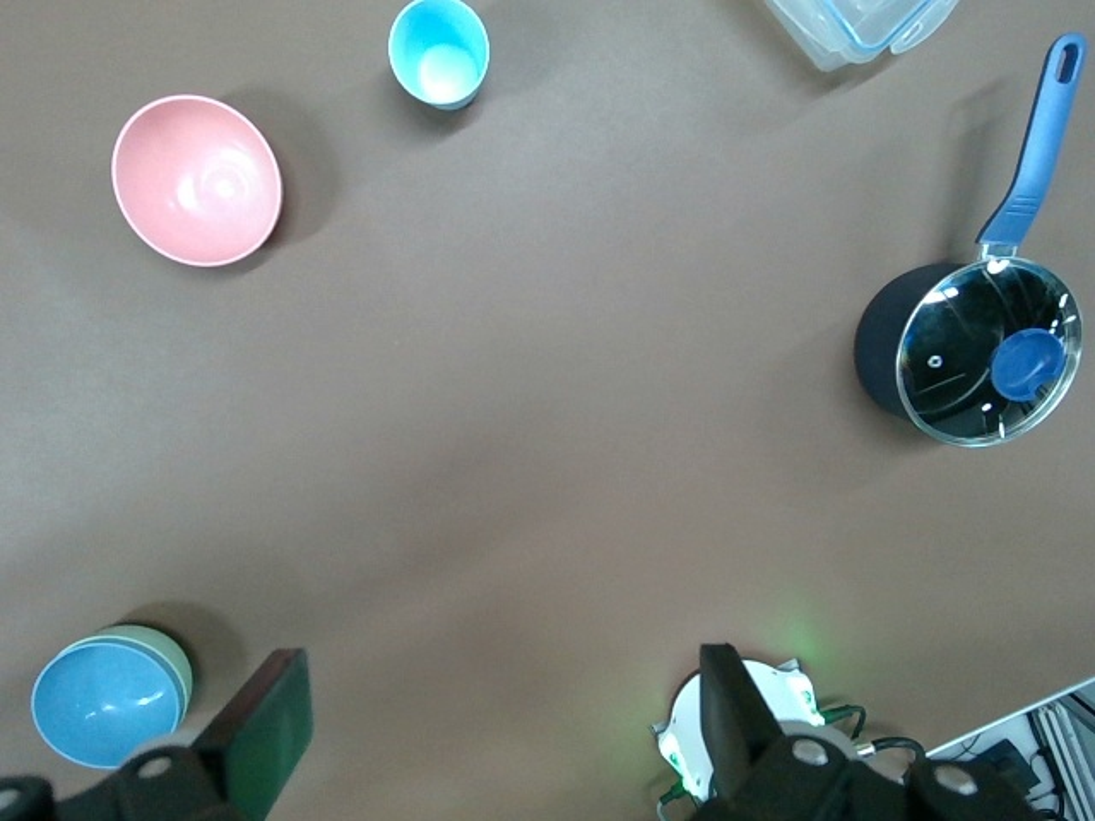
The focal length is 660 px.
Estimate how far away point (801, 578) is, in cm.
72.7
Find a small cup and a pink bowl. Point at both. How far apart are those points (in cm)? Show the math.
Small cup: at (438, 47), depth: about 56.9 cm
Pink bowl: at (195, 175), depth: about 57.7 cm
Difference in the image plane: about 24.1 cm
Depth difference = 57.7 - 56.9 = 0.8 cm
Distance = sqrt(difference in the image plane^2 + depth difference^2) = sqrt(24.1^2 + 0.8^2) = 24.1 cm
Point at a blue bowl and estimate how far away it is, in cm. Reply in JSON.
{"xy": [105, 696], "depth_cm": 66.6}
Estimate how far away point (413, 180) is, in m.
0.603
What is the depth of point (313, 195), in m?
0.601
